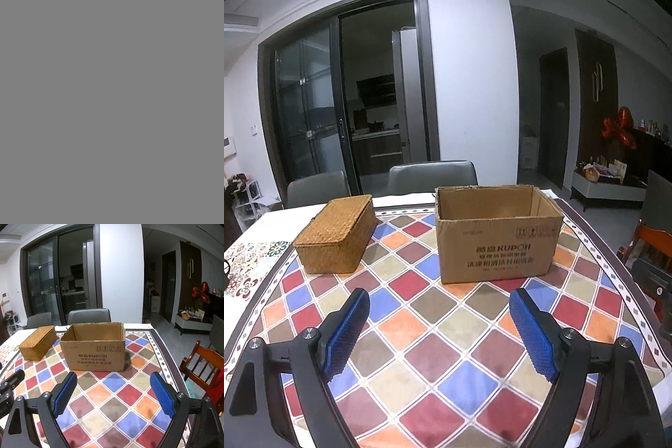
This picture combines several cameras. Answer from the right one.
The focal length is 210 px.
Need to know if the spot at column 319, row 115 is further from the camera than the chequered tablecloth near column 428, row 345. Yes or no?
Yes.
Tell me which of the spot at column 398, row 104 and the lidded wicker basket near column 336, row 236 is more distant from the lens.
The spot at column 398, row 104 is deeper.
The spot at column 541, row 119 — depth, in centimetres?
Close to 306.7 centimetres.
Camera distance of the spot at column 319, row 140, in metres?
Estimated at 1.475 metres.
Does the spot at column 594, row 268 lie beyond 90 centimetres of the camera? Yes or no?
No.
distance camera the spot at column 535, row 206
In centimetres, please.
Depth: 46.8 centimetres.
